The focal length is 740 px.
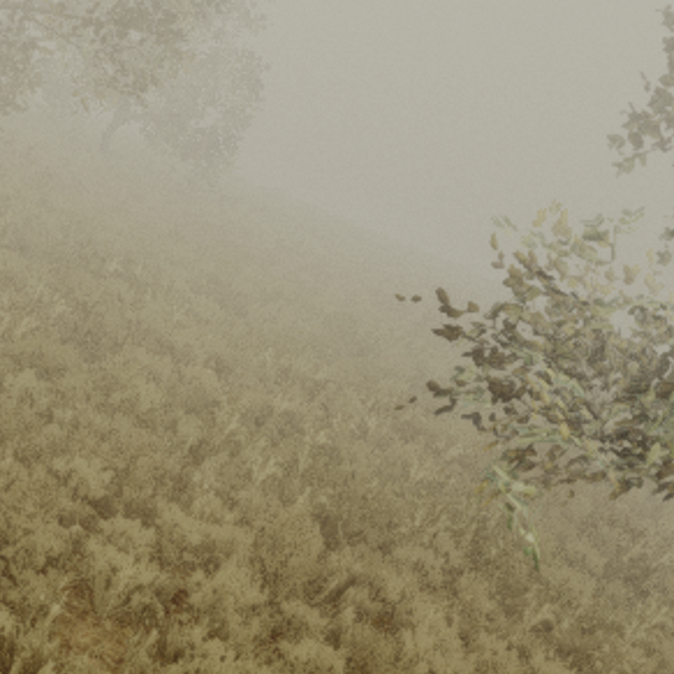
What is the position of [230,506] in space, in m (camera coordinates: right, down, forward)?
(-1.10, 1.70, 7.33)

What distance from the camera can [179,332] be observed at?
1034 cm

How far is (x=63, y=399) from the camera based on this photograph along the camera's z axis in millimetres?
7519

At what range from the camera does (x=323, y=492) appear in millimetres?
7370

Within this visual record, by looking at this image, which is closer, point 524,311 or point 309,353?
point 524,311

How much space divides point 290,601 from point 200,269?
10896 millimetres

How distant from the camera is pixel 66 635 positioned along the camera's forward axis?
194 inches

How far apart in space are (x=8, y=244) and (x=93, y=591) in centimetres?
788

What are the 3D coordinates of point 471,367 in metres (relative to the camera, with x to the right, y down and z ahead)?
(1.47, 0.35, 8.68)

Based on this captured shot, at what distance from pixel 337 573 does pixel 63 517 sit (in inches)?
97.3

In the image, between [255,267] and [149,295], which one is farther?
[255,267]

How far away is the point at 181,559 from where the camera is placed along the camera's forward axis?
6383mm

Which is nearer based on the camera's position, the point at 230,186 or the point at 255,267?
the point at 255,267

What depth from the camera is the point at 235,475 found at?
7.49 m

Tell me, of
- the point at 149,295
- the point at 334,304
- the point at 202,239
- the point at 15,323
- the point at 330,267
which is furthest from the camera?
the point at 330,267

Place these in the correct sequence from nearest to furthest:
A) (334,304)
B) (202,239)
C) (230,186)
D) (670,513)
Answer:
1. (670,513)
2. (334,304)
3. (202,239)
4. (230,186)

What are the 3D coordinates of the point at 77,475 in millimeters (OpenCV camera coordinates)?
(-2241, 1194, 6096)

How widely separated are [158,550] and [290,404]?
3.60 meters

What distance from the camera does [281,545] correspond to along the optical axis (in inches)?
260

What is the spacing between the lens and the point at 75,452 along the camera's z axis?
6364 mm

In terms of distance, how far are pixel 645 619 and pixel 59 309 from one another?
24.9ft
